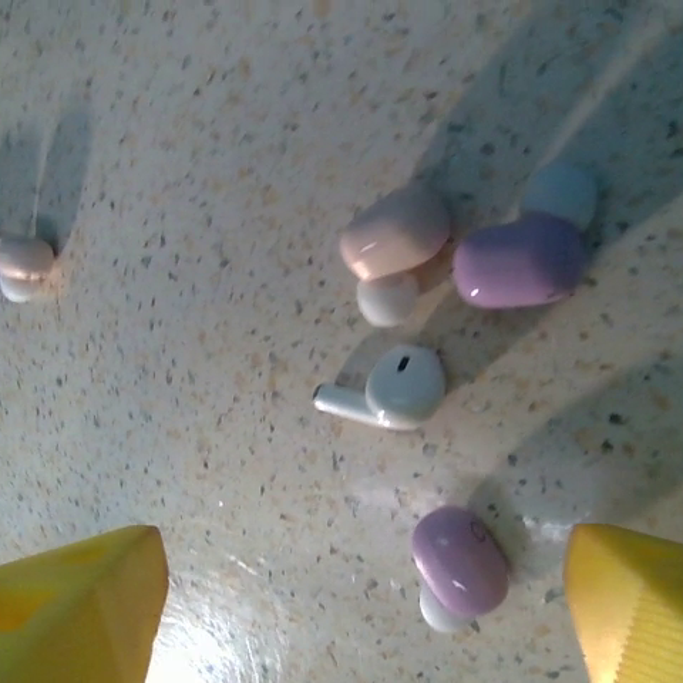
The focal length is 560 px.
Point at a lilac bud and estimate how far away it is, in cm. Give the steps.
Location: (461, 559)
Edges: (422, 582), (494, 544)
Size in the image = sqrt((494 - 422)**2 + (582 - 544)**2) = 81 px
Physical size ~ 1.7 cm
Depth = focal length * physical size / size in the image = 560 * 1.7 / 81 = 11.8 cm
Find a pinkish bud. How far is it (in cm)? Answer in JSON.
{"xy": [396, 232], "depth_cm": 9.9}
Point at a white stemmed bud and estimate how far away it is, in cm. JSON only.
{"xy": [386, 392], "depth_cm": 10.8}
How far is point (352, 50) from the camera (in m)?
0.112
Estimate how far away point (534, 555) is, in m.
0.109
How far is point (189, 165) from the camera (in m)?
0.143
